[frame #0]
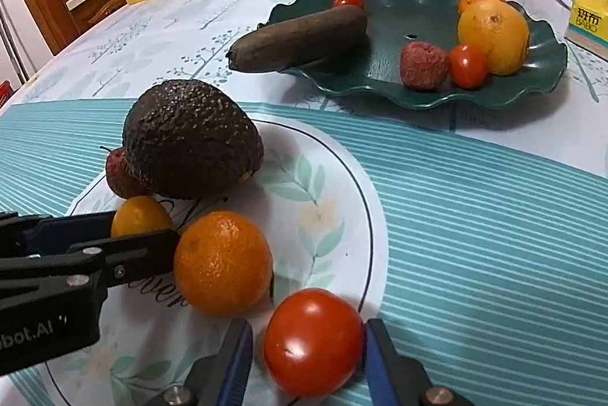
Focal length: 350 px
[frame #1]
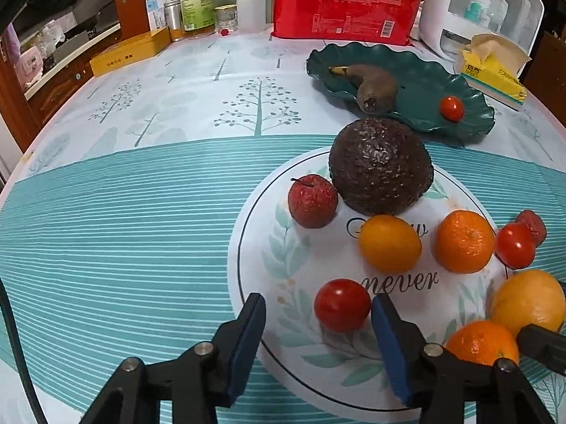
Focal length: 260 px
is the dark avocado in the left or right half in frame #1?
right
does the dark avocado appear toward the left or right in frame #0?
left
